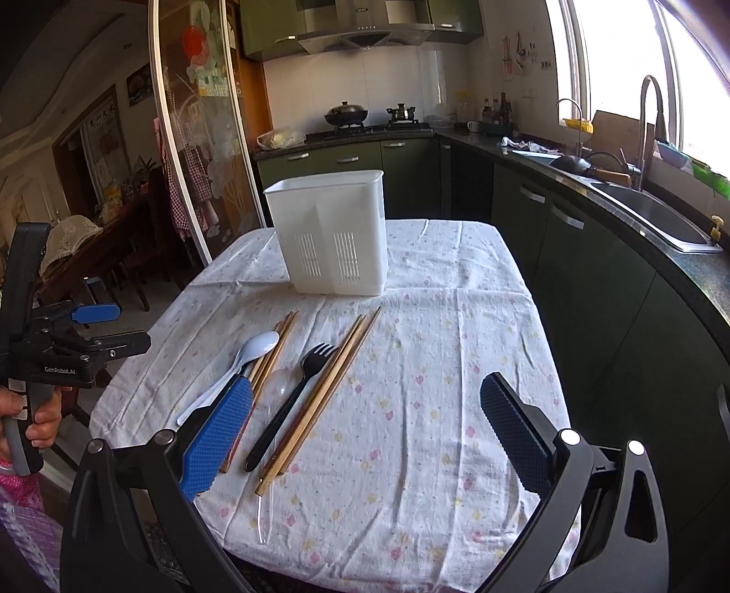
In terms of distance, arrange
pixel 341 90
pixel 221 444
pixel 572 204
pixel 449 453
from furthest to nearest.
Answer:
pixel 341 90 > pixel 572 204 > pixel 449 453 > pixel 221 444

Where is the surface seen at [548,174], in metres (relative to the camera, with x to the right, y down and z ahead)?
(0.516, -0.353, 0.595)

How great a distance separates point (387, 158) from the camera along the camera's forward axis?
5.645 ft

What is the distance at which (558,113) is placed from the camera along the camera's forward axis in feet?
3.167

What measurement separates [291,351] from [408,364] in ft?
0.441

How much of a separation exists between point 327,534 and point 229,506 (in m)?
0.089

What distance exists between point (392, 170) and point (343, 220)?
1.681 meters

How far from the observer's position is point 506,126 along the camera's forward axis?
4.614 ft

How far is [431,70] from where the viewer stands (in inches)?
66.41

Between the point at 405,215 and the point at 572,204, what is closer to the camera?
the point at 572,204

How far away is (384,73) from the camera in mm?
1726

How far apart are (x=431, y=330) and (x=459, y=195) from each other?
1365 millimetres

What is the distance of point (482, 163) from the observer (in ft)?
3.339

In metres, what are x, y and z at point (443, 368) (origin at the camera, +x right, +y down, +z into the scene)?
(0.082, 0.068, 0.272)

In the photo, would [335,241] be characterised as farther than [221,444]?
Yes

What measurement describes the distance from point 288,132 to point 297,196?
71.86 inches

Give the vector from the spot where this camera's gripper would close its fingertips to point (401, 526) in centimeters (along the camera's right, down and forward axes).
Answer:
(2.8, 12.9, 2.8)

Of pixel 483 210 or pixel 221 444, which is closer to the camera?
pixel 221 444

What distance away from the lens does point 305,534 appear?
15.6 centimetres

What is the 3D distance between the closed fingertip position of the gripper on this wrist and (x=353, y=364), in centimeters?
16.7

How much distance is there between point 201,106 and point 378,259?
1484 millimetres

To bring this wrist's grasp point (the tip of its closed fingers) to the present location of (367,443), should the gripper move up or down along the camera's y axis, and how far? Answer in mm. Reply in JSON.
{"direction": "down", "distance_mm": 86}

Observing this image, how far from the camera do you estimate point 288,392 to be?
0.886 ft

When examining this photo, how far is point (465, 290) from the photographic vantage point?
0.359 meters

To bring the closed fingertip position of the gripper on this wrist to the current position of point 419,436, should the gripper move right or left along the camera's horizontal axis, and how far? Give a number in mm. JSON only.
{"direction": "right", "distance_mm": 47}

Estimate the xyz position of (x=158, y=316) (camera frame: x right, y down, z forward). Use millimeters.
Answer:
(-1484, 109, 1655)

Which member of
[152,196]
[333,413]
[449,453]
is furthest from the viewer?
[152,196]
